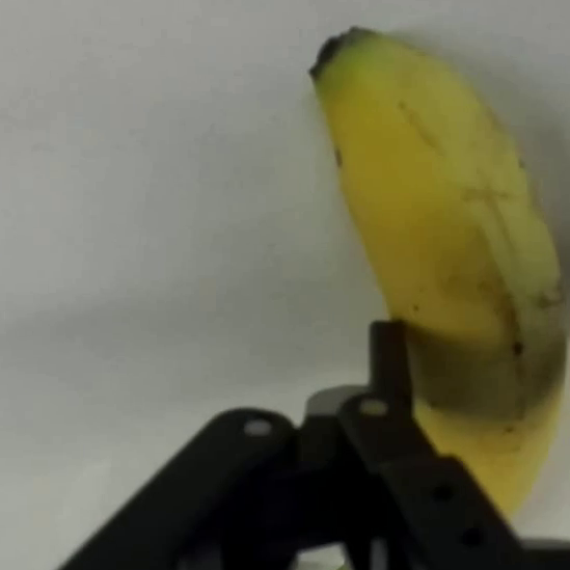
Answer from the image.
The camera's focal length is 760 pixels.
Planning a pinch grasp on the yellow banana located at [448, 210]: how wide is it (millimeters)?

37 millimeters

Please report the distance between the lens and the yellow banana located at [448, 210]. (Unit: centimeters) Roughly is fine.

15 centimeters

